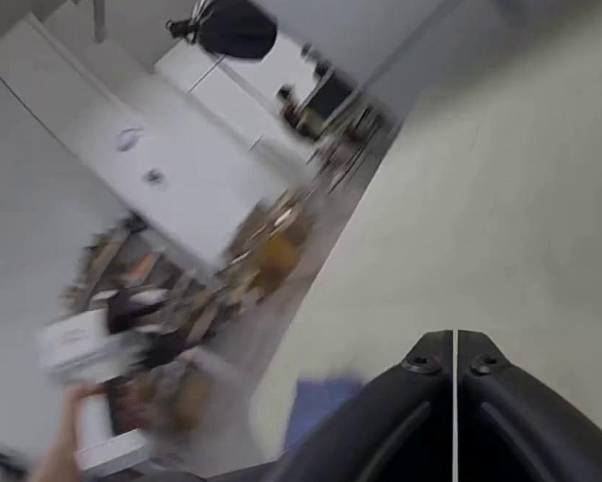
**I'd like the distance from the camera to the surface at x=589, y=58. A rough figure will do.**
Its depth is about 51 cm.

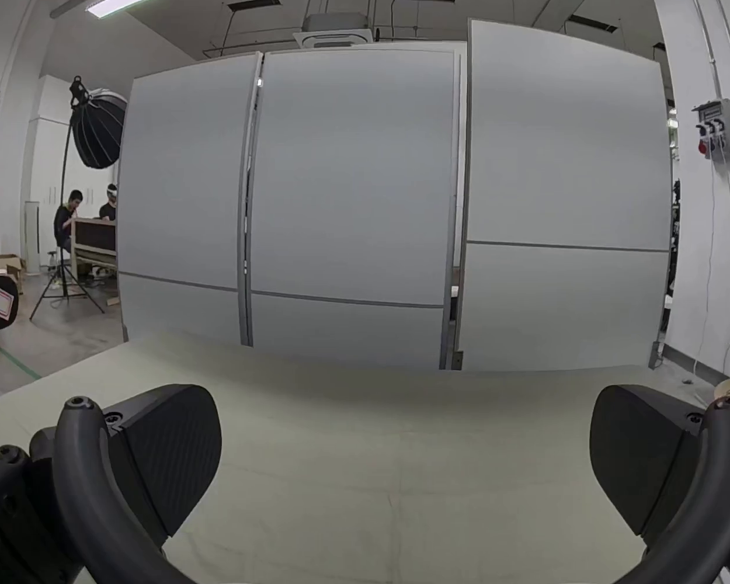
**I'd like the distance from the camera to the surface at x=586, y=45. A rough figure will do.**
Its depth is about 110 cm.

